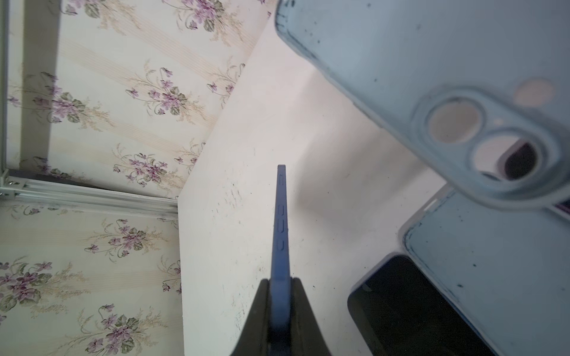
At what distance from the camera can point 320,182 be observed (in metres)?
0.24

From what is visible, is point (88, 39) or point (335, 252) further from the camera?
point (88, 39)

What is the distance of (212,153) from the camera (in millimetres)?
519

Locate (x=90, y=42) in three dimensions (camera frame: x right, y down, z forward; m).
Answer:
(-0.391, -0.256, 0.411)

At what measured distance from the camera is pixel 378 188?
0.18 metres

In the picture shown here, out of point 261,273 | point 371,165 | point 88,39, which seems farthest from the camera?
point 88,39

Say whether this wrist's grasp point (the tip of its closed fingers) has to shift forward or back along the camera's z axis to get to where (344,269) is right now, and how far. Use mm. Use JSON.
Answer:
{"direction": "forward", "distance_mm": 100}

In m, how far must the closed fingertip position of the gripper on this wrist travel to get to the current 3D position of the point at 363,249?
0.12

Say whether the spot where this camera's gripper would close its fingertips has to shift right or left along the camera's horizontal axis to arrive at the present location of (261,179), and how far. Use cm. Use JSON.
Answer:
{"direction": "left", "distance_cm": 3.2}

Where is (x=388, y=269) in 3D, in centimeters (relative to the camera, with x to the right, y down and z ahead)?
(8.6, 7.0, 16.0)

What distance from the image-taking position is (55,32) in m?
0.39

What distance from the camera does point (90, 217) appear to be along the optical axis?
0.54 m

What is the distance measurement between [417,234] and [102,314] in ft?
1.98

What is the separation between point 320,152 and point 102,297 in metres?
0.56

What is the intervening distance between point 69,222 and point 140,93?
35.2 cm

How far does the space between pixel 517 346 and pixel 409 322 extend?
0.170 ft

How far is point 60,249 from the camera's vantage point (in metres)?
0.46

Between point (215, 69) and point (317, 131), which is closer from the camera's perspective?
point (317, 131)

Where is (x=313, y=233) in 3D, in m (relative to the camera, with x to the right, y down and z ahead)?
(0.038, 0.062, 0.229)

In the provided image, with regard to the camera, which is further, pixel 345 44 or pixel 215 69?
pixel 215 69

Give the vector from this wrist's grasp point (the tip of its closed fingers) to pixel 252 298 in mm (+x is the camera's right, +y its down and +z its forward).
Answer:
(-40, 114, 192)

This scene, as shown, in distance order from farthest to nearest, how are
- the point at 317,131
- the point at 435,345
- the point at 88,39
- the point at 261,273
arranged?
the point at 88,39, the point at 261,273, the point at 317,131, the point at 435,345

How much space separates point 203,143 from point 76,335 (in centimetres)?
46.4

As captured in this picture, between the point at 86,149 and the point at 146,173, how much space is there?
145 mm

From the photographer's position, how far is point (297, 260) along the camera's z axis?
0.24 metres

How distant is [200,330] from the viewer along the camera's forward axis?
376mm

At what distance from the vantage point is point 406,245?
0.518 ft
